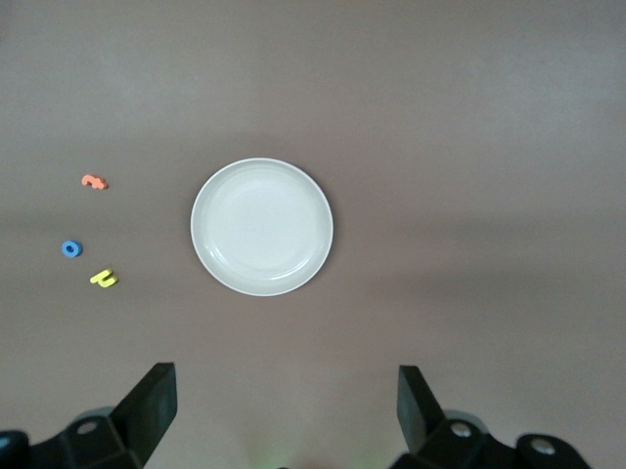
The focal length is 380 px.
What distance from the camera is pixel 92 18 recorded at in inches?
19.24

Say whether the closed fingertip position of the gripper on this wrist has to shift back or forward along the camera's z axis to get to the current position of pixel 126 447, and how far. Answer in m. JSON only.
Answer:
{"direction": "back", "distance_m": 0.051}

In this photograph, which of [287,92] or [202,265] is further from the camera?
[202,265]

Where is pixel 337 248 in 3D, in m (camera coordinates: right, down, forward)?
(0.033, 0.019, 0.564)

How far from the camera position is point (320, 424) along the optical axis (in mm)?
643

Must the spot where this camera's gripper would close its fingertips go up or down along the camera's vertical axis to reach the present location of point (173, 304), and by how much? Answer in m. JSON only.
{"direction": "down", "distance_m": 0.047}

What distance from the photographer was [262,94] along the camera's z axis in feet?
1.68

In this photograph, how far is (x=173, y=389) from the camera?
0.493 feet

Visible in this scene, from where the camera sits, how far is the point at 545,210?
54.6cm

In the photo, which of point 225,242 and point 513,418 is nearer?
point 225,242

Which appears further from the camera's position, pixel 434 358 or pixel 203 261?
pixel 434 358

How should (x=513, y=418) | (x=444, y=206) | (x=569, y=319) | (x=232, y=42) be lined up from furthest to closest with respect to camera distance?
(x=513, y=418)
(x=569, y=319)
(x=444, y=206)
(x=232, y=42)

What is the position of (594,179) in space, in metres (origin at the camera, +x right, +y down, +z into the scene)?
(0.397, -0.081, 0.534)

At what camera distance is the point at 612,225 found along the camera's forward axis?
0.55 meters

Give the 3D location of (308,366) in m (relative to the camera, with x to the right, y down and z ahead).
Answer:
(-0.011, 0.213, 0.614)

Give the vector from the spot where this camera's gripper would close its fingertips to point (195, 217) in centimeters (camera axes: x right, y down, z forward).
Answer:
(-15.8, -8.6, 36.8)

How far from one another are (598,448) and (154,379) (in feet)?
2.66

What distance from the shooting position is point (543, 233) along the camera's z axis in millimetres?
554

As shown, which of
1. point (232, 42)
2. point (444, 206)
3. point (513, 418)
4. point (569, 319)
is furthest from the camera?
point (513, 418)

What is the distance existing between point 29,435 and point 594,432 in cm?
97.0

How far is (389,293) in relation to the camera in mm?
580

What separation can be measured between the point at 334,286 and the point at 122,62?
429 mm

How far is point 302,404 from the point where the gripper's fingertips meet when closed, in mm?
519

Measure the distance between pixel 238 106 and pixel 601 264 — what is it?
1.910 ft

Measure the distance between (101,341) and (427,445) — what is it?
2.105 ft

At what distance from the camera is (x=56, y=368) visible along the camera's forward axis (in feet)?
2.04

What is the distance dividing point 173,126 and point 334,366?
1.440ft
